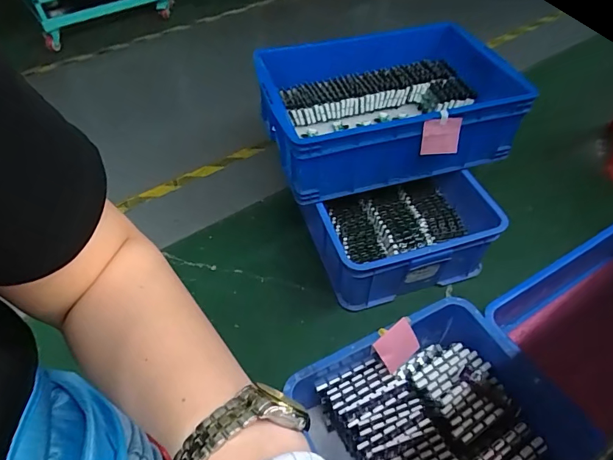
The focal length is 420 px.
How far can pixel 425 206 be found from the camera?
1.191 metres

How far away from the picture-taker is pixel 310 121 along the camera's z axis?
124.7 cm

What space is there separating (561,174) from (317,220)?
107.0 centimetres

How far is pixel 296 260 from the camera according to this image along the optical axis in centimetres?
118.8

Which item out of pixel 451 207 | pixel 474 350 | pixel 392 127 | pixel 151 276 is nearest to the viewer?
pixel 151 276

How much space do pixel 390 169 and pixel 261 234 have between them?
44.7 centimetres

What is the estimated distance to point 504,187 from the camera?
5.158 ft

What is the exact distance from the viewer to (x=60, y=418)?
1.029 ft

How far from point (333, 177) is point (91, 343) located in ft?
2.683

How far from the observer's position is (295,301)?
112.2 cm

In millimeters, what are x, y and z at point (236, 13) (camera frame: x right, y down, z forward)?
(-429, -1321, 2556)

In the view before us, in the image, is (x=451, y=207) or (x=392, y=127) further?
(x=451, y=207)

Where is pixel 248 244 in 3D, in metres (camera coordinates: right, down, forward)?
(-0.173, 0.043, 1.247)

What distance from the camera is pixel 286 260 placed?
47.16 inches

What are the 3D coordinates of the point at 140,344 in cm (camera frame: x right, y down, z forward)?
(-8.7, 6.0, 21.9)

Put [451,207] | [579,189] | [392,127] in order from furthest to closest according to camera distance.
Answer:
[579,189] → [451,207] → [392,127]

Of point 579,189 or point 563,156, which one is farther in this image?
point 563,156

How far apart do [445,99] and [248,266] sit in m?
0.761

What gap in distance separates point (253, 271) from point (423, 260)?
0.461 meters

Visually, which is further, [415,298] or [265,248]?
[265,248]

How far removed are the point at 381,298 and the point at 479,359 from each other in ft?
0.942

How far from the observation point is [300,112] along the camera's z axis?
121.3cm

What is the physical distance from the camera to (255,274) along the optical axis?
3.762 ft
